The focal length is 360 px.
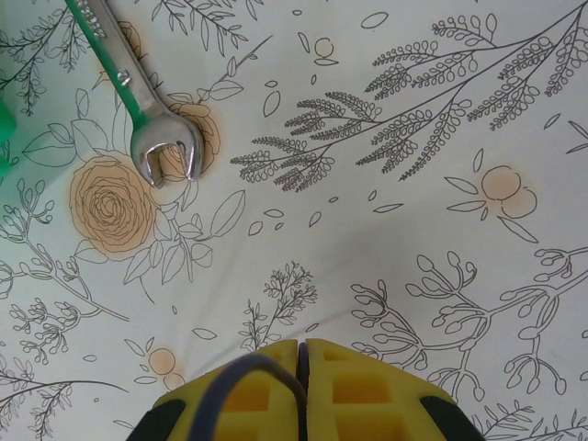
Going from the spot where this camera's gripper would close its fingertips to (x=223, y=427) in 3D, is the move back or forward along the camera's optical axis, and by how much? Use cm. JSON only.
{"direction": "back", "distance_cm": 3.4}

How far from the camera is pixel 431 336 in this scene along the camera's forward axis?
0.118 m

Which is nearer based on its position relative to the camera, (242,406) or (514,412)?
(242,406)

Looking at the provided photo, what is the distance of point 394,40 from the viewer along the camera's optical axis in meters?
0.106

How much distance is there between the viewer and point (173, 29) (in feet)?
0.397

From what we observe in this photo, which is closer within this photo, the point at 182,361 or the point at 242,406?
the point at 242,406

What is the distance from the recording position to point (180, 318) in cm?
13.9

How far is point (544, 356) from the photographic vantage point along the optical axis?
0.362 feet

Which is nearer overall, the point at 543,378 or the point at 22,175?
the point at 543,378

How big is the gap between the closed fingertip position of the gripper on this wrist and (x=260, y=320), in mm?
40

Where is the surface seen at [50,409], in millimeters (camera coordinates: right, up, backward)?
(-113, -87, -163)

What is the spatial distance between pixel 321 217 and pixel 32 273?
12.9 cm

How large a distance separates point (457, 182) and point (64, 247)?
15.1 centimetres

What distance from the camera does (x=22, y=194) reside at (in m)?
0.147

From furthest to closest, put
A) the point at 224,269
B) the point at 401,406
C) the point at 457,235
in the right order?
the point at 224,269 → the point at 457,235 → the point at 401,406

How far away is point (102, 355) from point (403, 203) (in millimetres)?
138

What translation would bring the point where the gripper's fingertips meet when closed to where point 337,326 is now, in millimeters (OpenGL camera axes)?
(13, -1, -31)

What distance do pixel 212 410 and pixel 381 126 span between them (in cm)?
8.9

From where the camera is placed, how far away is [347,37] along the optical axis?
0.109 meters

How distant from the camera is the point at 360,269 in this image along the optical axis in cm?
11.9

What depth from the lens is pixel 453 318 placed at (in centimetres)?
11.5

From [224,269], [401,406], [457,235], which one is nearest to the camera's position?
[401,406]

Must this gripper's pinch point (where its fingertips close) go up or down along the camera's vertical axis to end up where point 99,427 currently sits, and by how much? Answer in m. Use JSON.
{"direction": "down", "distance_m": 0.057}

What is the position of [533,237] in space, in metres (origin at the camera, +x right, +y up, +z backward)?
(0.070, -0.005, -0.106)

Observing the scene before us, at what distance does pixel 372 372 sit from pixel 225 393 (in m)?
0.029

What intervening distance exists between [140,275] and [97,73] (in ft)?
0.253

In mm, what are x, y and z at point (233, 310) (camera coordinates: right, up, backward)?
(-23, -34, -133)
